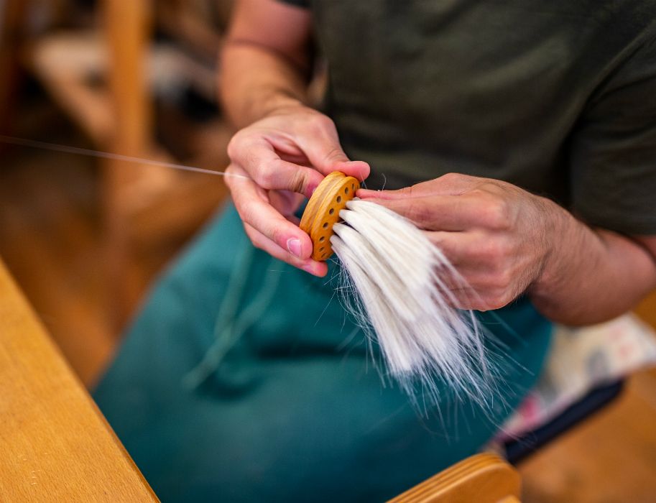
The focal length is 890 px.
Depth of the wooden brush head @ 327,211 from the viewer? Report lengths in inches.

Approx. 25.1 in

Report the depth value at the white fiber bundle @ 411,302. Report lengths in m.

Approx. 0.622 m

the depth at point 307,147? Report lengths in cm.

Approx. 71.4 cm

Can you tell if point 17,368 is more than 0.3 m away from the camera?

Yes

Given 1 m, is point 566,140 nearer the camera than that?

Yes

